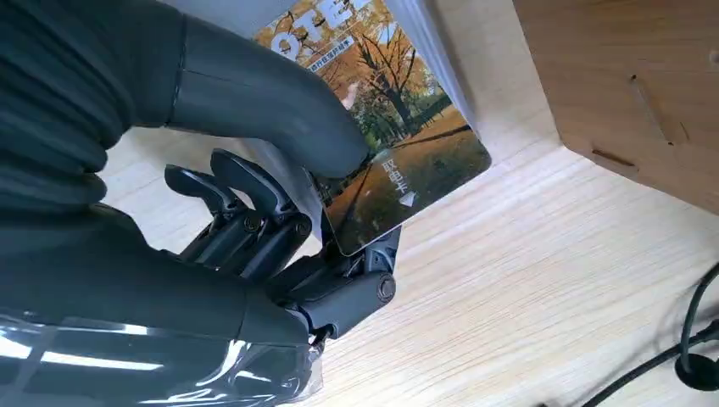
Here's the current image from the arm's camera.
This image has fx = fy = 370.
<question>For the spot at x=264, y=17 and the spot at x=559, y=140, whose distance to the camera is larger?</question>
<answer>When the spot at x=264, y=17 and the spot at x=559, y=140 are compared by camera distance, the farther is the spot at x=559, y=140.</answer>
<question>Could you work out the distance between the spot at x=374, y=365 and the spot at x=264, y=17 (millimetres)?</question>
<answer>distance from the spot at x=374, y=365 to the spot at x=264, y=17 is roughly 211 millimeters</answer>
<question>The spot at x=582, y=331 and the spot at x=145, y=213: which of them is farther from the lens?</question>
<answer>Out of the spot at x=582, y=331 and the spot at x=145, y=213, the one further from the camera is the spot at x=582, y=331.</answer>
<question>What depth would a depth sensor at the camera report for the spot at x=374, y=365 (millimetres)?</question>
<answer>In camera coordinates, the spot at x=374, y=365 has a depth of 243 millimeters.</answer>
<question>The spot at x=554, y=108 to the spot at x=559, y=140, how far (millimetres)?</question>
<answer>The vector from the spot at x=554, y=108 to the spot at x=559, y=140 has a length of 20 millimeters.</answer>
